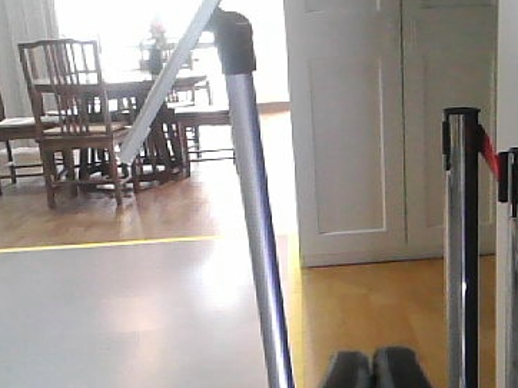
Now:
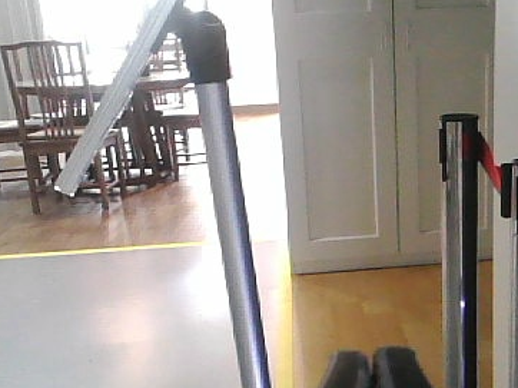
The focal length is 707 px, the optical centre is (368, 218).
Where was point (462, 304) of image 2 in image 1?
[464, 290]
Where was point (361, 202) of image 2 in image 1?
[369, 197]
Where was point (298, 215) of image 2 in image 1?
[307, 209]
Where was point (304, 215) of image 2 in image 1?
[313, 209]
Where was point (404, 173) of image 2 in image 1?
[411, 169]
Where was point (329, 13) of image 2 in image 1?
[339, 12]
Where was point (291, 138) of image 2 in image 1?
[301, 134]
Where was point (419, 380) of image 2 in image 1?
on the gripper
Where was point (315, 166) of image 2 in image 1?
[324, 162]
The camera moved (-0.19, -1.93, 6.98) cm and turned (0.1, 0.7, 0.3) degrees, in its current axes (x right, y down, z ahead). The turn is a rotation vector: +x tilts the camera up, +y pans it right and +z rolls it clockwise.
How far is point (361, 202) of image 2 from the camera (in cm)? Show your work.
Match in image 1: (369, 197)
Lens distortion: small
With the camera's turn undone = (369, 197) rotated by (-0.1, -0.7, -0.3) degrees = (360, 198)
Shift in y = 198 - 202 = -4 px, too small to triangulate
Estimated depth ≈ 271.5 cm
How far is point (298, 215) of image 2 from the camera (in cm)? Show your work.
Match in image 1: (307, 209)
Lens distortion: small
With the camera's turn undone = (307, 209) rotated by (-0.1, -0.7, -0.3) degrees = (298, 211)
Shift in y = 211 - 215 = -4 px, too small to triangulate
Estimated depth ≈ 269.9 cm
